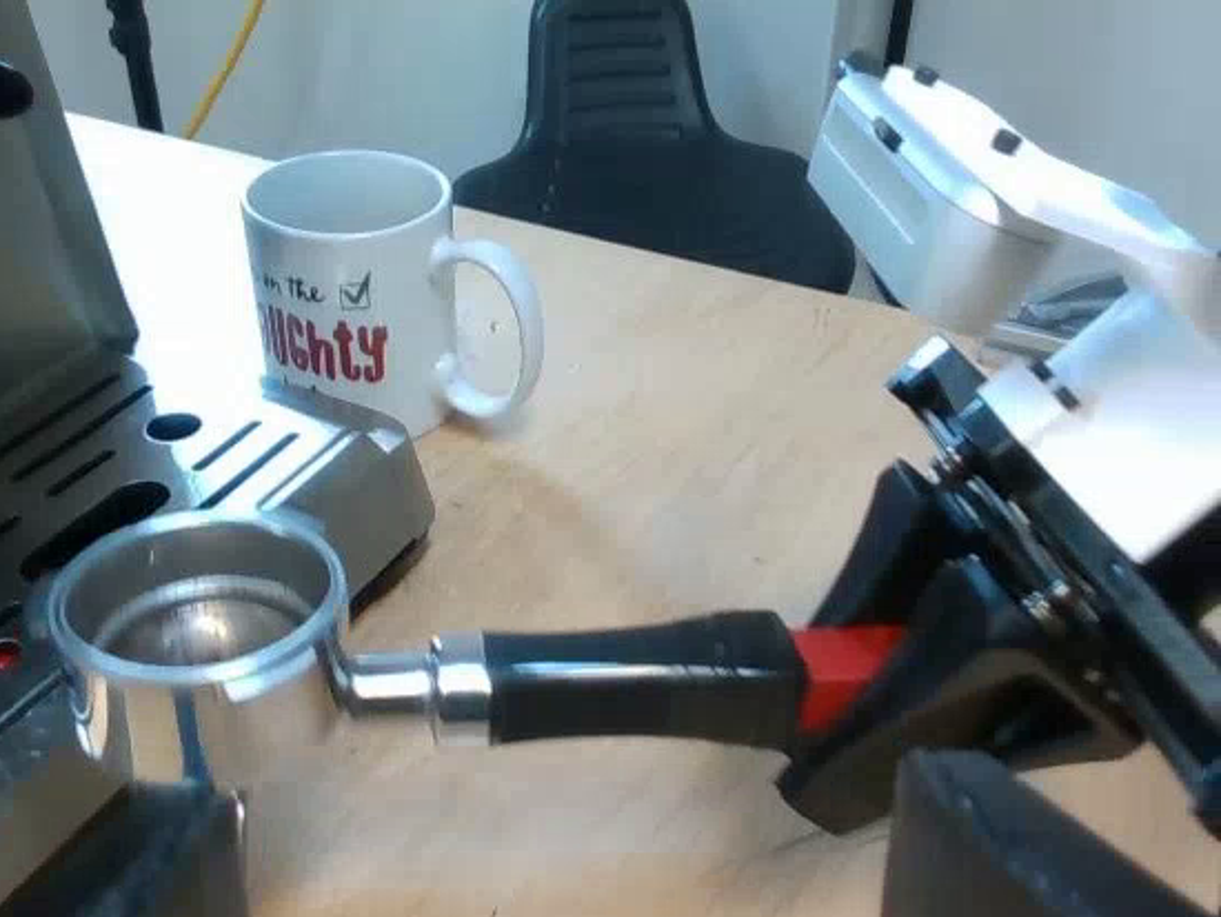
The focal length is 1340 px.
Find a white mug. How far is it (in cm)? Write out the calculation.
Location: (356, 256)
Endpoints: (375, 151), (417, 434)
Size in the image = sqrt((417 - 375)^2 + (434 - 151)^2) = 286 px
Actual size: about 11.6 cm
Distance from the camera = focal length * actual size / size in the image = 1340 * 11.6 / 286 = 54.3 cm
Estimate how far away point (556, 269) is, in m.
0.68
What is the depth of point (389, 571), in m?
0.49
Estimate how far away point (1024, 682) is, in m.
0.28
